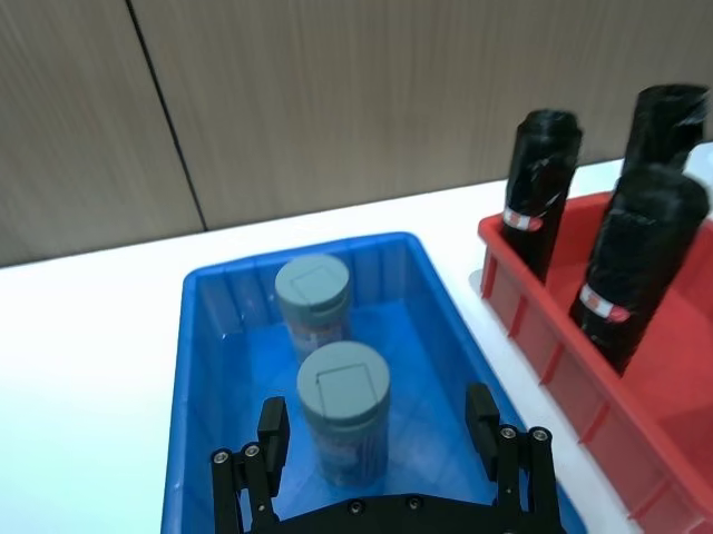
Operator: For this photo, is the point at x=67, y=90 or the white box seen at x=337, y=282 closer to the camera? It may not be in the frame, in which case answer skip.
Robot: skip
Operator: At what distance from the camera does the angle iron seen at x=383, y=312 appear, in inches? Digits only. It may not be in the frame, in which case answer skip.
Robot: skip
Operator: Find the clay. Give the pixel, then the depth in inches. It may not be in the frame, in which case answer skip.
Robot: skip
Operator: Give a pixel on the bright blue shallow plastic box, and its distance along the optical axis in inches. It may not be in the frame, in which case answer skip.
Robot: x=195, y=334, 10.9 inches
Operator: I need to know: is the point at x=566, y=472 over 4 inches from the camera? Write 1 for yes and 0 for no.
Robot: 1
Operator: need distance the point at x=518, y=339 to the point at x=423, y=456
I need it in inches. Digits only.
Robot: 4.8
